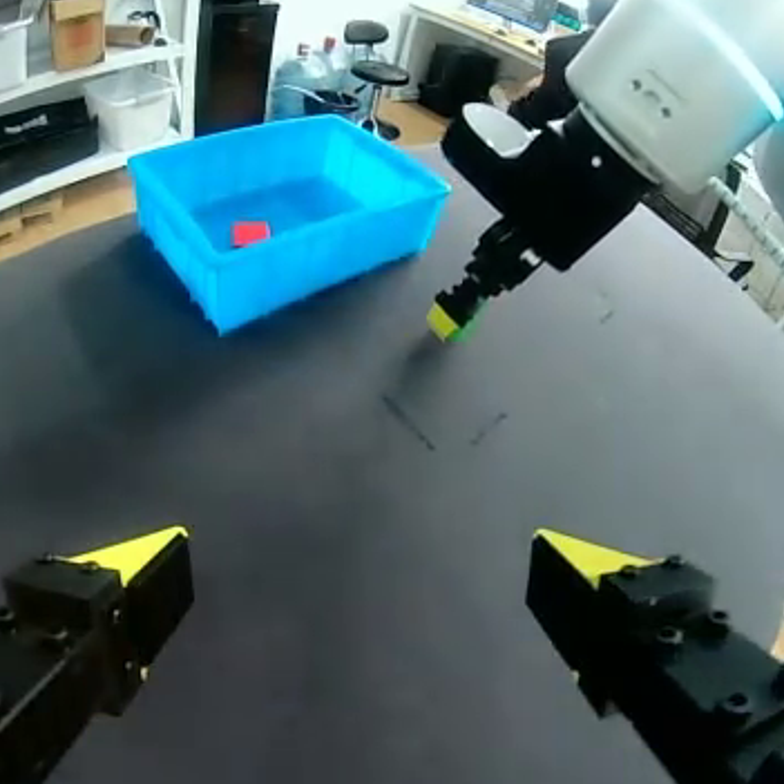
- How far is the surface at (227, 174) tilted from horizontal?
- About 85°.
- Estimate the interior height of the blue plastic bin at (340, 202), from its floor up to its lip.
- About 68 mm.
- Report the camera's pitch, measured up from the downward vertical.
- About 39°.
